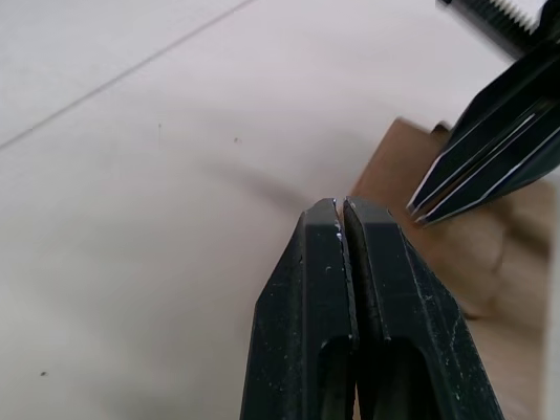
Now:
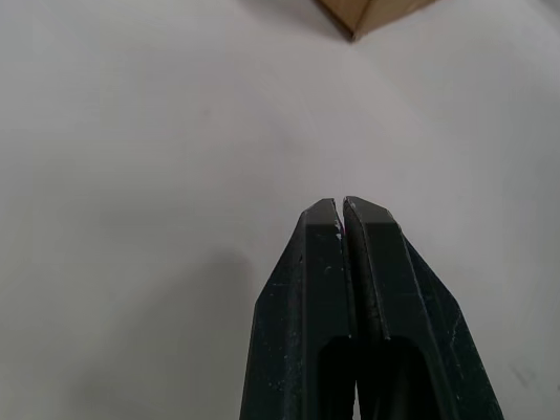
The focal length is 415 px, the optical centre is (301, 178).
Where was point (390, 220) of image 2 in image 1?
on the gripper
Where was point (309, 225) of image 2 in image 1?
on the gripper
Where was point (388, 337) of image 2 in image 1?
on the gripper
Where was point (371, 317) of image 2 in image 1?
on the gripper
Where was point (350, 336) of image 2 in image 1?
on the gripper
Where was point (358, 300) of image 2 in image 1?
on the gripper
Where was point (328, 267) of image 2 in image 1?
on the gripper
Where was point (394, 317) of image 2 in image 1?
on the gripper
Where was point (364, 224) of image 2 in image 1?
on the gripper
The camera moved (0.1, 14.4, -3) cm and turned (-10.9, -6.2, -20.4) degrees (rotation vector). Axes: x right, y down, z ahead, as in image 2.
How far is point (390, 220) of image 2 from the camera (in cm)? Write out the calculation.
In image 1: it moves with the camera, so can't triangulate
Estimated depth ≈ 7.9 cm
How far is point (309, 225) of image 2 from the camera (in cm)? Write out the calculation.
In image 1: it moves with the camera, so can't triangulate
Estimated depth ≈ 7.7 cm
